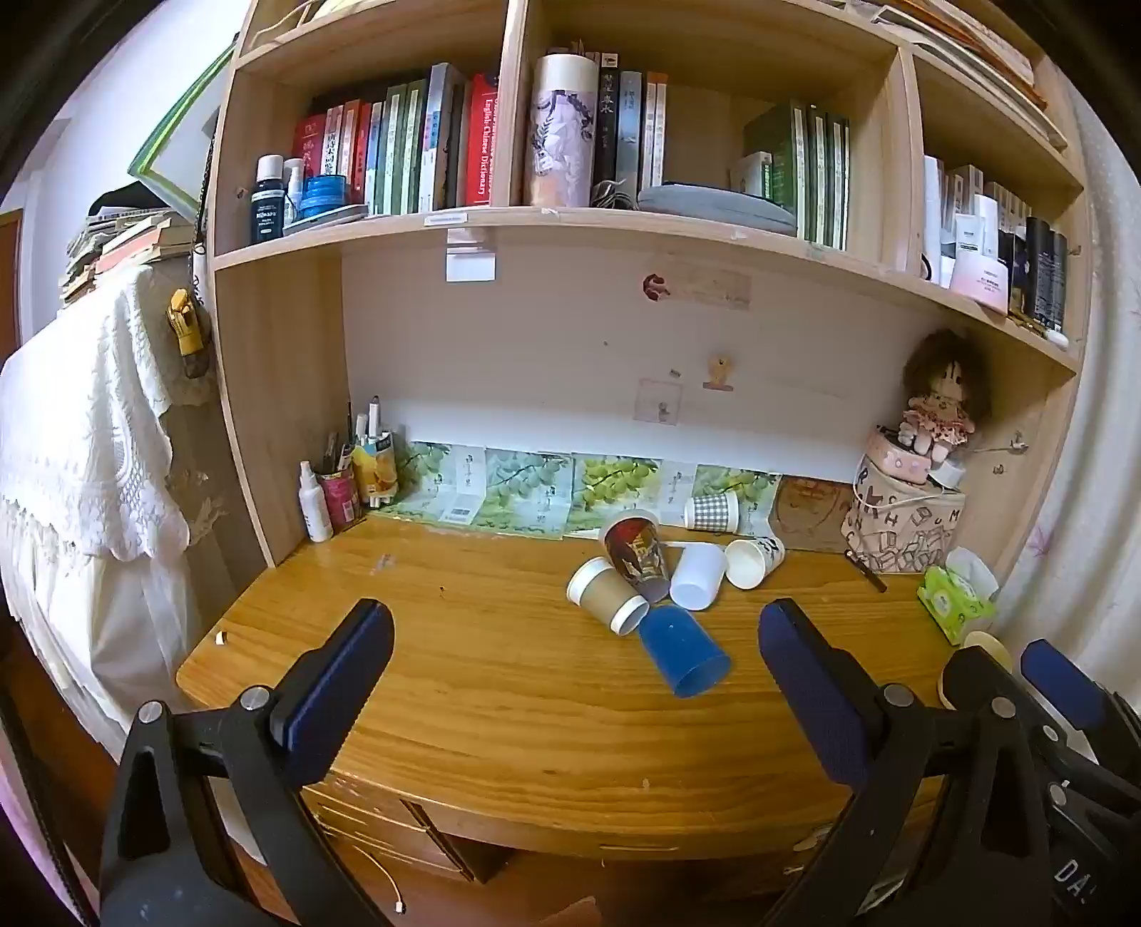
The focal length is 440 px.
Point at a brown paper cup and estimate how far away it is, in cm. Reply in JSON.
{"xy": [607, 594], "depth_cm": 50.1}
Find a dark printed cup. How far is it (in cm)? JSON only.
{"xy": [637, 558], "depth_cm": 55.2}
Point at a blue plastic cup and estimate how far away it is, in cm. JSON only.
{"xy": [683, 654], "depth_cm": 41.4}
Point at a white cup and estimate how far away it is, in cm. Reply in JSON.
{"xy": [699, 576], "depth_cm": 54.0}
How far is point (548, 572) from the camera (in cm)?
61.4
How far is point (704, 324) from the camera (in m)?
0.619
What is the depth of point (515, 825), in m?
0.295
